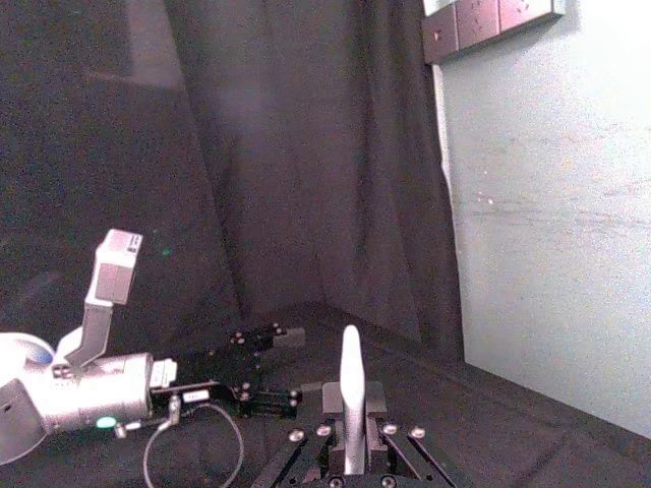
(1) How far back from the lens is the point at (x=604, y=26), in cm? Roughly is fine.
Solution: About 58 cm
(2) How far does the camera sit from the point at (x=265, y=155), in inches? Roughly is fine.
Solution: About 32 in
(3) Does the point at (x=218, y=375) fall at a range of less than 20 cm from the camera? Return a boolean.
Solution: False
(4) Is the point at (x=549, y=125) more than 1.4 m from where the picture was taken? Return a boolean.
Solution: False
